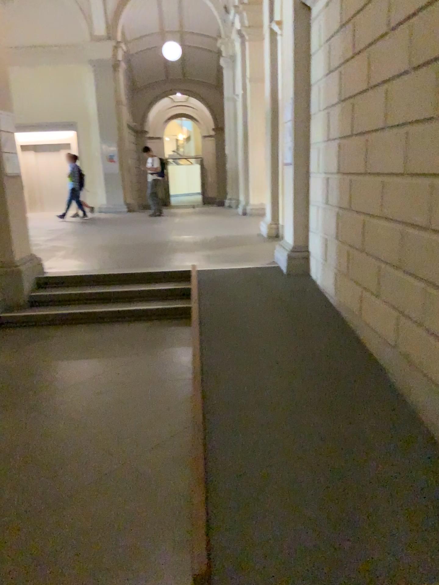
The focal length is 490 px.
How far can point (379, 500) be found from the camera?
219 centimetres

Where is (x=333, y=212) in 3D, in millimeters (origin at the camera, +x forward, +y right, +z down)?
(4223, 997, -636)

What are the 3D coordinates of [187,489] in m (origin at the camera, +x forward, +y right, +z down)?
(2.38, -0.15, 0.99)

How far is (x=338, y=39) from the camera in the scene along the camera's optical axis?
12.9 feet

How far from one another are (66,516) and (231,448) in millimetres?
858

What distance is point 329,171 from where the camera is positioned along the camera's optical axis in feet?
14.2

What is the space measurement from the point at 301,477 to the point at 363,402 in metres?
0.78

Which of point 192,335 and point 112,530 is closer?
point 112,530

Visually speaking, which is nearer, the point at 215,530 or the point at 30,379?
the point at 215,530

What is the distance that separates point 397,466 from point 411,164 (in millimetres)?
1598

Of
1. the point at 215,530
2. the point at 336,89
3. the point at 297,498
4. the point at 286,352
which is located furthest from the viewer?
the point at 336,89

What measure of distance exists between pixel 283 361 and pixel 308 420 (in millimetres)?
728

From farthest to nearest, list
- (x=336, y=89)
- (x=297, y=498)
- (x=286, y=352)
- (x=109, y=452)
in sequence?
1. (x=336, y=89)
2. (x=286, y=352)
3. (x=109, y=452)
4. (x=297, y=498)

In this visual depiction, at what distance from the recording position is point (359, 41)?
3.45 metres

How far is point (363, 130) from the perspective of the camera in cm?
343

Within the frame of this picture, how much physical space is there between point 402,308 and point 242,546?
5.38 feet

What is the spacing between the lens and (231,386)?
3.18 m

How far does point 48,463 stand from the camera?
2.66 m

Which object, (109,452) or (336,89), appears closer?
(109,452)

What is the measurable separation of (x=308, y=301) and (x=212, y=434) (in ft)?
7.09

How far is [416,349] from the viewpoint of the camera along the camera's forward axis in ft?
8.91

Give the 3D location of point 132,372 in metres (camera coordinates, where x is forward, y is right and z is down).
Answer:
(3.83, -0.67, 0.68)

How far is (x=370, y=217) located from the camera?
132 inches
